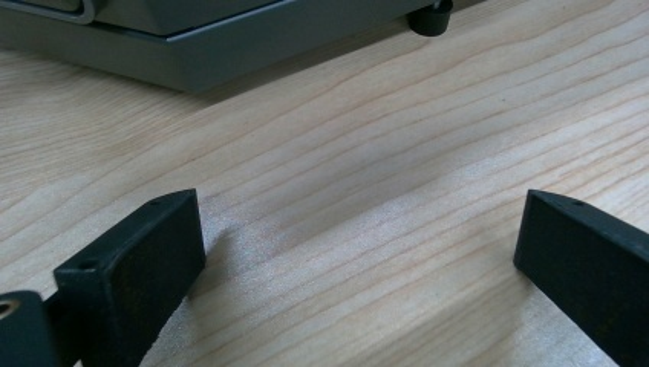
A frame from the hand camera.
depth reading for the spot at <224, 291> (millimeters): 124
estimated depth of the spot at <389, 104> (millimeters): 167
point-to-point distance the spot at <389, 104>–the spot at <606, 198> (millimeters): 103
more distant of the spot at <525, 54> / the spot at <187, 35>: spot at <525, 54>
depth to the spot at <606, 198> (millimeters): 142
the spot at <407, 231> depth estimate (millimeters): 135
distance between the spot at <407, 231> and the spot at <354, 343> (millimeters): 47
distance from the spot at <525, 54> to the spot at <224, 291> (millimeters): 197
